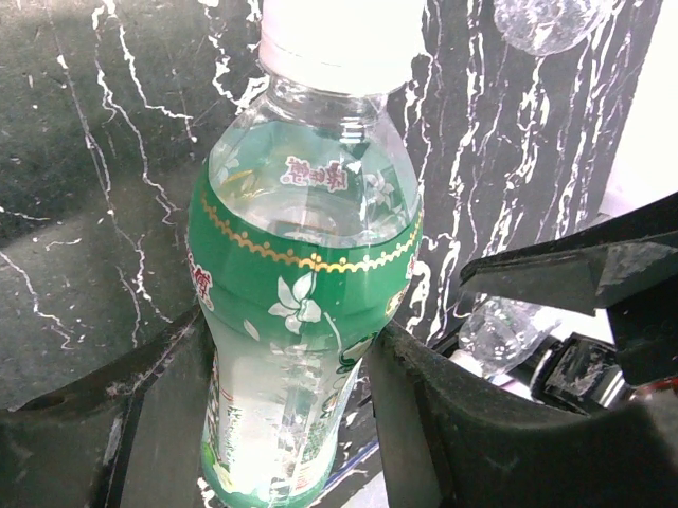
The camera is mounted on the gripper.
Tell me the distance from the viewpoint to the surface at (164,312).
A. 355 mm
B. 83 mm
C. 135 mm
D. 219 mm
D.
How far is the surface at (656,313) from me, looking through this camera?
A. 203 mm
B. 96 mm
A.
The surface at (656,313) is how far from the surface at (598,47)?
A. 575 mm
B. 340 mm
B.
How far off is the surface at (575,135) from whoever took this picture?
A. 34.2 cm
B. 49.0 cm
B.
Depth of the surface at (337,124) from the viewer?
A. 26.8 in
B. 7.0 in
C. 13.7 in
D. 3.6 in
D.
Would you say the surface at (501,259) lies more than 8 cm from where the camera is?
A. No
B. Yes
B.
